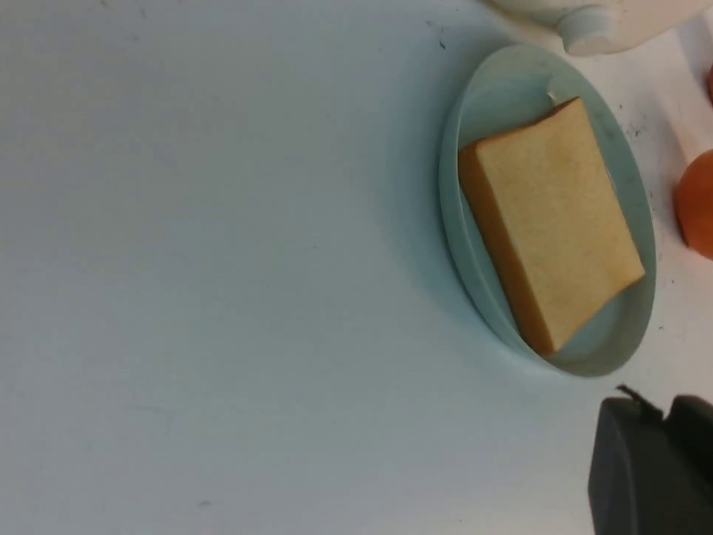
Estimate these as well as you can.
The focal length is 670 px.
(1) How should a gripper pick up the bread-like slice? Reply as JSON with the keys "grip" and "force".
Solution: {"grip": "pinch it by two opposite edges", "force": "gentle, in case it is soft and squashes"}
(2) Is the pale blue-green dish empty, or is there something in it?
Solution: Not empty, something's in it
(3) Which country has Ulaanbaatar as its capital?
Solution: Mongolia
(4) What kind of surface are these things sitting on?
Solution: They are on a smooth, pale, whitish flat surface with a few dark marks.
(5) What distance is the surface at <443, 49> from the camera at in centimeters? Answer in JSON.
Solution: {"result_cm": 34.8}
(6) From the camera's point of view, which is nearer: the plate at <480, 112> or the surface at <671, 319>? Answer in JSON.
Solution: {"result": "plate at <480, 112>"}
